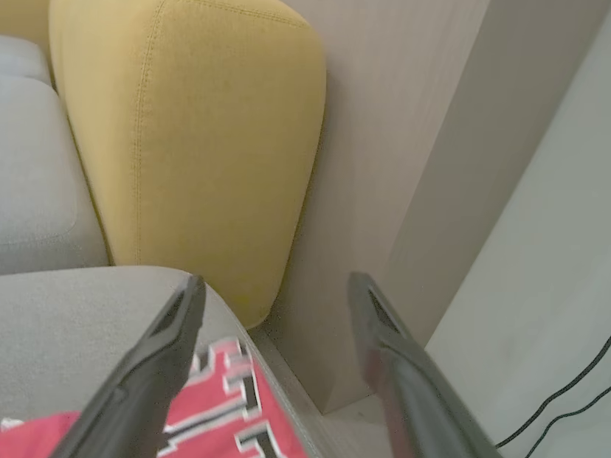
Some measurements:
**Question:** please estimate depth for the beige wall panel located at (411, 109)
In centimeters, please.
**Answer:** approximately 47.1 cm

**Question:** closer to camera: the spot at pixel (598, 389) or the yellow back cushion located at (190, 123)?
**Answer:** the yellow back cushion located at (190, 123)

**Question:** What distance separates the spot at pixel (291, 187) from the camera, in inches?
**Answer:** approximately 23.7 in

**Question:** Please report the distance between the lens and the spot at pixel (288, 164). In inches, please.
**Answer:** approximately 22.6 in

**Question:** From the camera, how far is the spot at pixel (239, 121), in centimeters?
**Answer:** approximately 49.4 cm

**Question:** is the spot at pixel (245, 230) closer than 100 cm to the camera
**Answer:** yep

